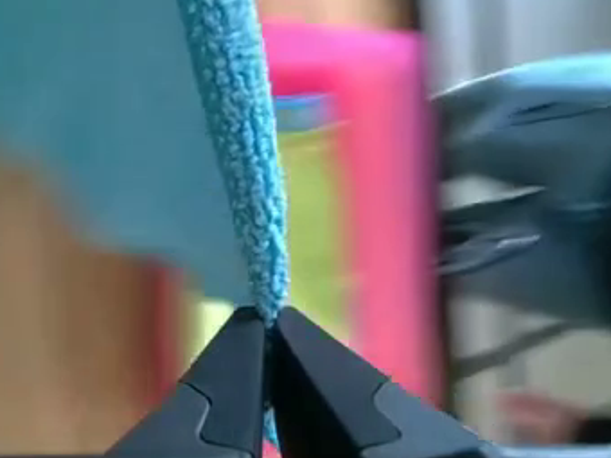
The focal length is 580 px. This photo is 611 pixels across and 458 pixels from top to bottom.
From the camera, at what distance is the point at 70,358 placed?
0.325m

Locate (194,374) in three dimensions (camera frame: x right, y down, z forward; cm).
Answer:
(-1.5, 1.9, 7.5)

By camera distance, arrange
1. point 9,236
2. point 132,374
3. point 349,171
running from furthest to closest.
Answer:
point 349,171 > point 132,374 > point 9,236

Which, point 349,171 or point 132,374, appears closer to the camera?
point 132,374

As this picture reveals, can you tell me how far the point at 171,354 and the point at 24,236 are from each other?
0.396ft

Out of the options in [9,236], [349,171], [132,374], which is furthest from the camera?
[349,171]

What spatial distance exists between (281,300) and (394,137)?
1.072 feet

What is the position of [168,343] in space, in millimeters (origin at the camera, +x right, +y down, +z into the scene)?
(-88, 74, 364)

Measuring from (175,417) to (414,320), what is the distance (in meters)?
0.399

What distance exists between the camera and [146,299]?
35.3 centimetres

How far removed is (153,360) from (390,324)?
173mm

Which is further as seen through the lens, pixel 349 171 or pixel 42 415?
pixel 349 171

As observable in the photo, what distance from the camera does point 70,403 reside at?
0.327 meters

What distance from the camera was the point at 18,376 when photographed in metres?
0.306

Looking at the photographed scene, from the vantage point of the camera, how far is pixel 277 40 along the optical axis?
36.8 centimetres

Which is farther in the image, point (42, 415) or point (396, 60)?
point (396, 60)

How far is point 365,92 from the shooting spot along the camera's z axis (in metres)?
0.405

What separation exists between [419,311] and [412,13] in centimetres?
23.4

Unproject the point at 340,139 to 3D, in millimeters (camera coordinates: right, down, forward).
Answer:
(21, -60, 398)

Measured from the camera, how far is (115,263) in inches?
13.35

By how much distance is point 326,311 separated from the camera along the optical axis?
0.398 m

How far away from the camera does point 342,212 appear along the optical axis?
0.402 meters

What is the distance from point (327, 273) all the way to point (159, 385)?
133mm
